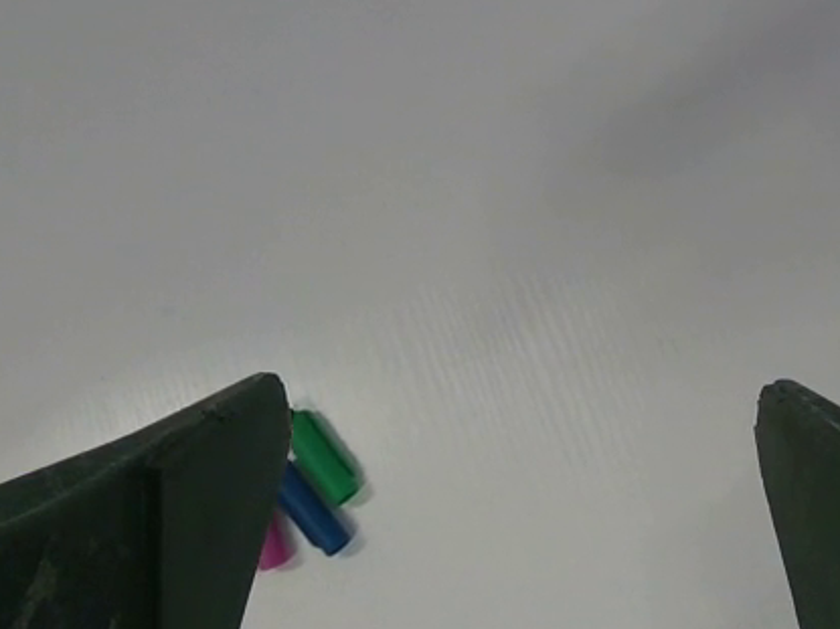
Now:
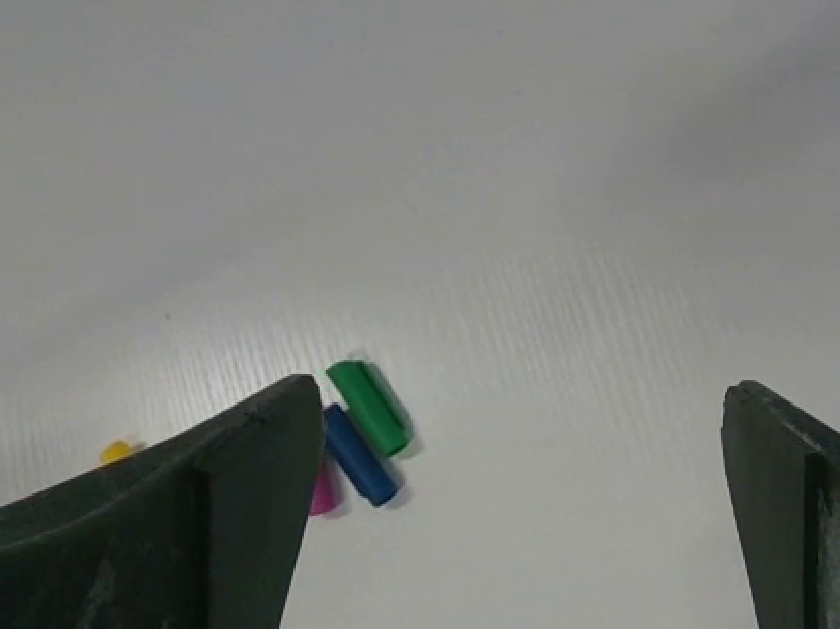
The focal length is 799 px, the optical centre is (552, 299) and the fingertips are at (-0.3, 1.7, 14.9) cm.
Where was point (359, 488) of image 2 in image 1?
[311, 538]
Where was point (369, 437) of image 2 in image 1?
[318, 487]
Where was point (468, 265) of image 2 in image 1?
[409, 303]
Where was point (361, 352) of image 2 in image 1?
[306, 401]
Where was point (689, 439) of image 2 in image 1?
[634, 456]
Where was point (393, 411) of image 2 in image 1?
[342, 459]
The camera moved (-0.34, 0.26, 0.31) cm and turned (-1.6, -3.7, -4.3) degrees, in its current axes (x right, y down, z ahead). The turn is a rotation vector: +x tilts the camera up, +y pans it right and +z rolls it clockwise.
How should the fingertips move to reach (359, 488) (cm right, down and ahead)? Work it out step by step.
In image 1: (311, 538)
Lens distortion: small
Corrected for the turn = (311, 538) rotated by (1.6, 3.7, 4.3) degrees = (352, 494)
Shift in x = 352 - 359 = -7 px, too small to triangulate
Depth by eye ≈ 29.8 cm
Right of the camera = (x - centre x) × depth / focal length = (359 - 552) × 29.8 / 799 = -7.2 cm
Down from the camera = (y - centre y) × depth / focal length = (488 - 299) × 29.8 / 799 = 7.0 cm
Offset = (right, down, depth) - fingertips = (-7.2, 7.0, 29.8) - (-0.3, 1.7, 14.9) = (-6.9, 5.3, 14.9) cm
If I closed now, would that point be between the fingertips? no
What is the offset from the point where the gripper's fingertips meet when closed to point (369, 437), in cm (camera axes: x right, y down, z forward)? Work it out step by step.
In image 1: (318, 487)
Lens distortion: small
Corrected for the turn = (318, 487) rotated by (1.6, 3.7, 4.3) degrees = (362, 445)
Shift in y = 445 - 437 = 8 px, too small to triangulate
Depth by eye ≈ 30.6 cm
Right of the camera = (x - centre x) × depth / focal length = (369 - 552) × 30.6 / 799 = -7.0 cm
Down from the camera = (y - centre y) × depth / focal length = (437 - 299) × 30.6 / 799 = 5.3 cm
Offset = (right, down, depth) - fingertips = (-7.0, 5.3, 30.6) - (-0.3, 1.7, 14.9) = (-6.7, 3.6, 15.7) cm
If I closed now, would that point be between the fingertips? no
